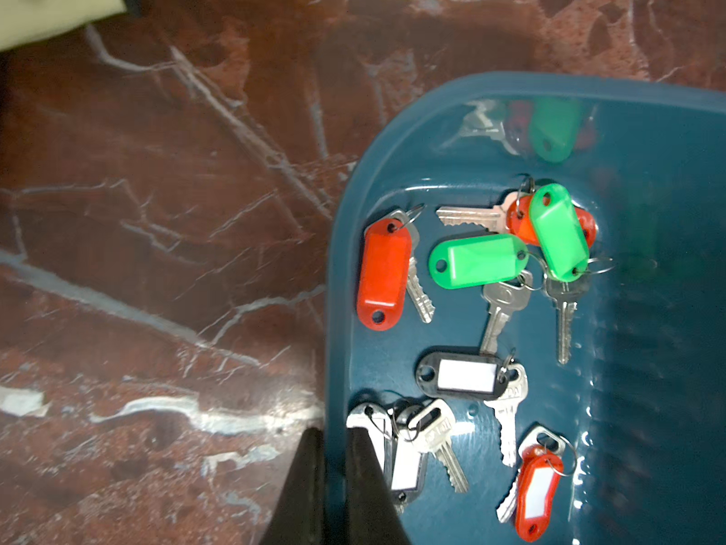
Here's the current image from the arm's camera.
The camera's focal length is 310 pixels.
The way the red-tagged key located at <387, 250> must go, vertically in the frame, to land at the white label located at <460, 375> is down.
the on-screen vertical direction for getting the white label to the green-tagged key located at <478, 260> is up
